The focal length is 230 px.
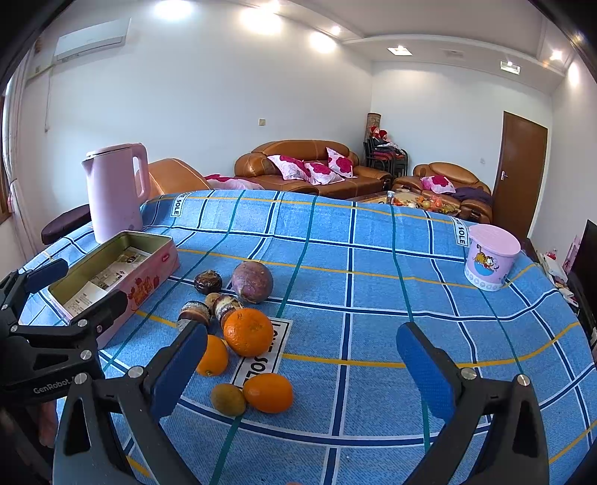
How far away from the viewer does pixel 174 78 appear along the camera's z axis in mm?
1483

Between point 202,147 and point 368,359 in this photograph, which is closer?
point 368,359

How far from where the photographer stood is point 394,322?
24.1 cm

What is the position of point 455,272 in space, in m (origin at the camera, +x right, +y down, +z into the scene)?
(0.275, 0.027, 0.340)

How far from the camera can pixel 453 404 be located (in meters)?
0.05

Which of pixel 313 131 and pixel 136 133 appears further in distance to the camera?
pixel 313 131

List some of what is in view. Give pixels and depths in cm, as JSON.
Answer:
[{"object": "blue checked tablecloth", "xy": [373, 284], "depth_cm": 30.6}, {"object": "brownish kiwi", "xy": [228, 399], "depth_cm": 14.2}, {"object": "pink lidded cup", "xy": [491, 256], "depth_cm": 26.5}, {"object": "purple round fruit", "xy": [252, 281], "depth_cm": 24.7}, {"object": "pink kettle", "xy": [114, 190], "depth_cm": 35.2}, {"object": "pink open tin", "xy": [149, 276], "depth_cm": 25.8}]

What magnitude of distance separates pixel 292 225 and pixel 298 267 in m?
0.11

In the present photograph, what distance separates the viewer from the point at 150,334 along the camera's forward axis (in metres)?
0.20

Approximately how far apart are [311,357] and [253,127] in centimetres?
277.1

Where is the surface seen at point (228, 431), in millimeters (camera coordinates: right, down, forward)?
(-56, 135, 133)

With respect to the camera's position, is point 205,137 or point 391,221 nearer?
point 391,221

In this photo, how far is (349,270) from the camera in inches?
13.19

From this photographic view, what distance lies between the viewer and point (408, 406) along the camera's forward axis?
151mm

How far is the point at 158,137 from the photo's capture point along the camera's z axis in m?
1.68

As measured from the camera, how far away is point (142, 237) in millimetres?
326

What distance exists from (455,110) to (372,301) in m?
4.27

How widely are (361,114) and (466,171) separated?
2136 mm
